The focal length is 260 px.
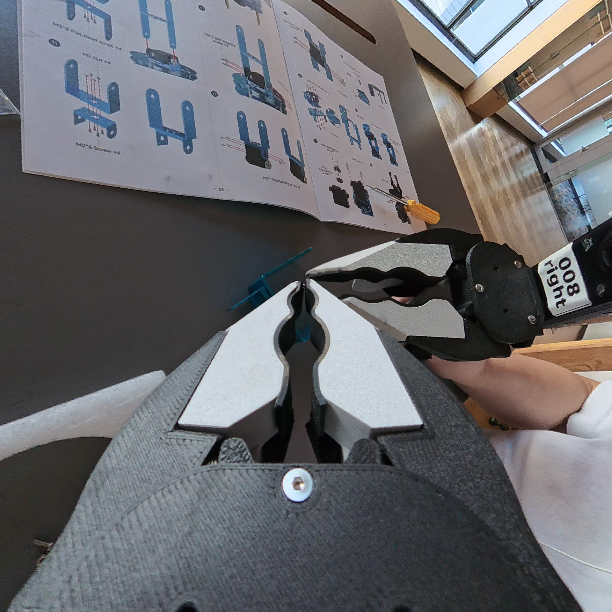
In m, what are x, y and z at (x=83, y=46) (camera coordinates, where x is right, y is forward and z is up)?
(-0.146, 0.169, 0.171)

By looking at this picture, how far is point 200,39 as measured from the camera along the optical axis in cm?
21.4

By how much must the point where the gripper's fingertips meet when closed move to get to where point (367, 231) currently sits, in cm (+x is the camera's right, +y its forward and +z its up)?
(7.3, 14.8, 7.3)

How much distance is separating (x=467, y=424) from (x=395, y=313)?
3.84 inches

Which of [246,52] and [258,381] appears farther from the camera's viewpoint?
[246,52]

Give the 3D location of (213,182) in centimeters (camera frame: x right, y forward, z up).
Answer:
(-7.0, 19.4, 9.4)

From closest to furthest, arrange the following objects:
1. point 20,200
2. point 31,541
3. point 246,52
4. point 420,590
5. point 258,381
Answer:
point 420,590 < point 258,381 < point 31,541 < point 20,200 < point 246,52

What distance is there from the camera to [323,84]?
1.039 feet

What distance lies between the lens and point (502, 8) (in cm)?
386.0

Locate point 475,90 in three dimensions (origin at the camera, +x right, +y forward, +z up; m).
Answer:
(2.984, 4.514, 3.791)

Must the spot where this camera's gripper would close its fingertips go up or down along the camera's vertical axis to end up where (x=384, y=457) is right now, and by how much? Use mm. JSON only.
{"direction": "down", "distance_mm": 50}

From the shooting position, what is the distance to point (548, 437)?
266 mm

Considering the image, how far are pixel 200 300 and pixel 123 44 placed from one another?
19.2 cm

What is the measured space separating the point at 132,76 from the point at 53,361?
0.197 m

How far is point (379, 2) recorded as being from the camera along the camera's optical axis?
50.4 cm

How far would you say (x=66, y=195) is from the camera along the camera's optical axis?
14.5 centimetres

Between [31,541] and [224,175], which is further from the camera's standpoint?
[224,175]

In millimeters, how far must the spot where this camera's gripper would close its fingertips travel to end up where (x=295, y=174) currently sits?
140

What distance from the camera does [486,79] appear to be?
14.424 feet

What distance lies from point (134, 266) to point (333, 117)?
291 mm

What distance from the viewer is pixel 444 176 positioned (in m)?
0.475

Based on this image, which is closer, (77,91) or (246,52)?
(77,91)

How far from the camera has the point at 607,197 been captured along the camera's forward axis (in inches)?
194.01

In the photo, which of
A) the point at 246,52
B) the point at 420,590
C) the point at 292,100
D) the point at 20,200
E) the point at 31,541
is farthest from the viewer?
the point at 292,100

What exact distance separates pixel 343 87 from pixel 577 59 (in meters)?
7.250

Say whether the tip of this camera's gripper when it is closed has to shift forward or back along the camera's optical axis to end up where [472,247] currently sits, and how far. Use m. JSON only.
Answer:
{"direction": "forward", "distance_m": 0.028}

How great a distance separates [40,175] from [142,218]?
49mm
